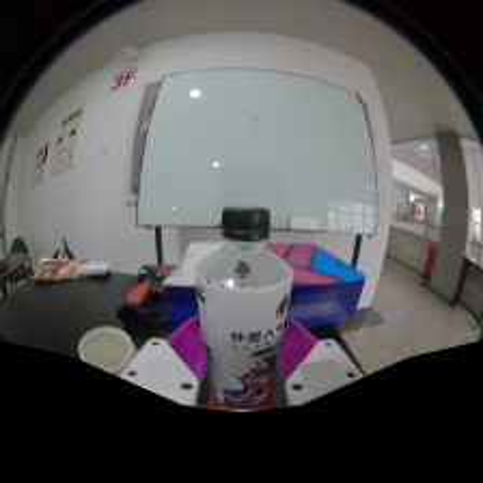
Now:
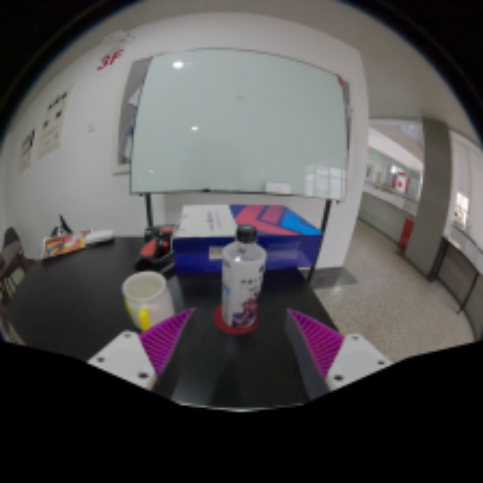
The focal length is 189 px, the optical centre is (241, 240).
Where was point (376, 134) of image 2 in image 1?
[394, 161]
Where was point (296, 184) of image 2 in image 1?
[323, 219]
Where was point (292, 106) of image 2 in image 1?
[314, 129]
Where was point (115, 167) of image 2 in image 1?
[127, 196]
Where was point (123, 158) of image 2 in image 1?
[136, 187]
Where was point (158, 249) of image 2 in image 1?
[150, 295]
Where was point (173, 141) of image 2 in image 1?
[185, 168]
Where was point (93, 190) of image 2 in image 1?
[105, 219]
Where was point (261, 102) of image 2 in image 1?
[281, 125]
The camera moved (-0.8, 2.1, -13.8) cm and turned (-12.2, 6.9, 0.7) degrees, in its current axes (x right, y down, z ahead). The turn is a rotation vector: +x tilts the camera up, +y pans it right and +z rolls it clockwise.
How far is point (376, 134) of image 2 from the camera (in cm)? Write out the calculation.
Match in image 1: (394, 161)
Lens distortion: too large to triangulate
Depth ≈ 299.0 cm
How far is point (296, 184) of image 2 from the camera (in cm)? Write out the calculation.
Match in image 1: (323, 219)
Lens distortion: too large to triangulate
Depth ≈ 93.9 cm
